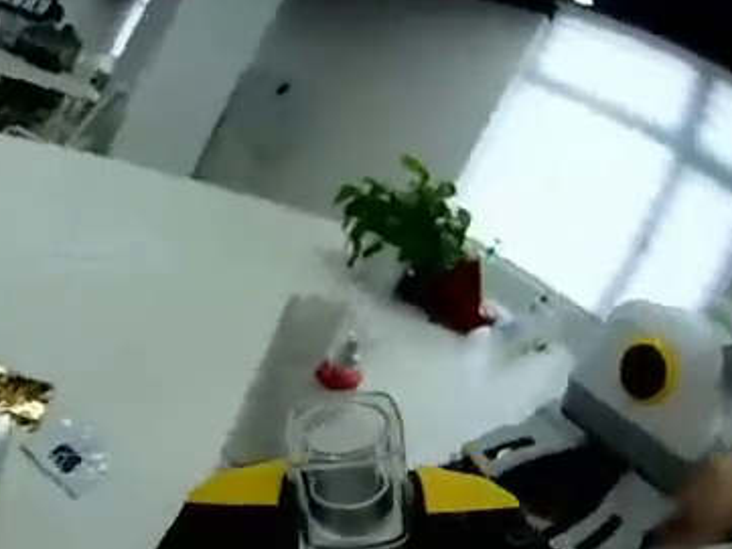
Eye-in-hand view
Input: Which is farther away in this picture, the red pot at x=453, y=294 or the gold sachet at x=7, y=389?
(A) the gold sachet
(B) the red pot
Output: B
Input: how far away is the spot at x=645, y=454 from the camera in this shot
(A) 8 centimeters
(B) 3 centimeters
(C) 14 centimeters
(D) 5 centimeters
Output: C
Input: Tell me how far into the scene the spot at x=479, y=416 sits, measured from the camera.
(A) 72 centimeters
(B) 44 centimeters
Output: A
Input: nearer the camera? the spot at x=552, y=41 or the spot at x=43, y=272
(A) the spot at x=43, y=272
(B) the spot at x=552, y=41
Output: A
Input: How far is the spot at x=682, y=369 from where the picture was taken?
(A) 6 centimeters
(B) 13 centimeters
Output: B
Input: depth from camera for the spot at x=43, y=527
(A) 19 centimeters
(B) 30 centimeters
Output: A
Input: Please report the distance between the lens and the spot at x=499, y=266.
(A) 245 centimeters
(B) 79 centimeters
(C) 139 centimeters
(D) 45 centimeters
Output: A
